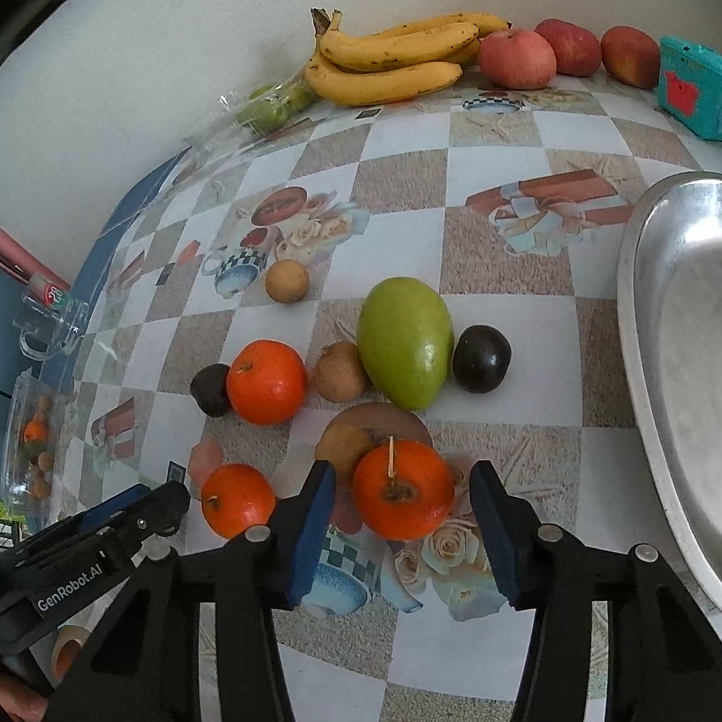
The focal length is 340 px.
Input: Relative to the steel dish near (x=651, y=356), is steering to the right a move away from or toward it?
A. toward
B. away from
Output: A
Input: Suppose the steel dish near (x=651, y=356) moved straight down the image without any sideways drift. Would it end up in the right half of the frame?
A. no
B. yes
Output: B
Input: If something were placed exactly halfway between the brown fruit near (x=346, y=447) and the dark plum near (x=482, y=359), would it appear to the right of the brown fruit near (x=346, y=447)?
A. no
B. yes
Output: B
